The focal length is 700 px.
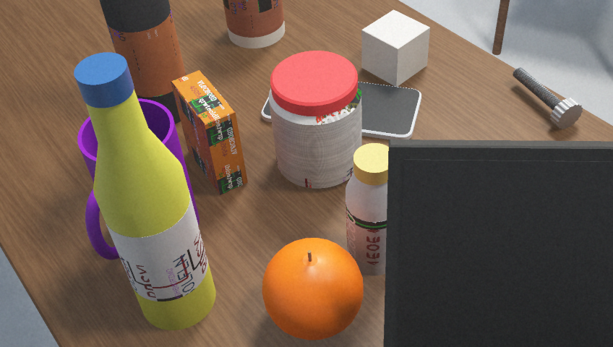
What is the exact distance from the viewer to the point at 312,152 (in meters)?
0.597

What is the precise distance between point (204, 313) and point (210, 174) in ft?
0.462

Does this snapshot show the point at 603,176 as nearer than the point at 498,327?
Yes

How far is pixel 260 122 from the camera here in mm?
704

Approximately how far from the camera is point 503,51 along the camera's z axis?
228.7cm

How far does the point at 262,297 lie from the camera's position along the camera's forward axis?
1.831 ft

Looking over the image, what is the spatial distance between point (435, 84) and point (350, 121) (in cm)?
17.9

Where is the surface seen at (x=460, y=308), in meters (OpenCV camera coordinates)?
(0.101, 0.088, 0.456)

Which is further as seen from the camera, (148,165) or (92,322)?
(92,322)

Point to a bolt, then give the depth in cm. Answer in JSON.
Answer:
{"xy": [561, 110], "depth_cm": 65.4}

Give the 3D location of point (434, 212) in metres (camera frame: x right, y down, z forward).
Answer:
(0.076, 0.023, 0.417)

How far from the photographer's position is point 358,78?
74.3 cm

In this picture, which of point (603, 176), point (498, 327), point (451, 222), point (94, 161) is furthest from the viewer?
point (94, 161)

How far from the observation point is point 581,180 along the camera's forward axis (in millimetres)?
397

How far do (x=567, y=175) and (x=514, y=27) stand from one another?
2119 mm

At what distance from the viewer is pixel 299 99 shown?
566 mm

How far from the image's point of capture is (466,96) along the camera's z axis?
712 mm

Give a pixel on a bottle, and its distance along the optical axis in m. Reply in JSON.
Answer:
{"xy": [144, 200], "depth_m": 0.440}

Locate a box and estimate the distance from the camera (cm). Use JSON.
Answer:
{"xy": [210, 131], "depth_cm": 58.3}

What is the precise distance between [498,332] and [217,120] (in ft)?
0.906
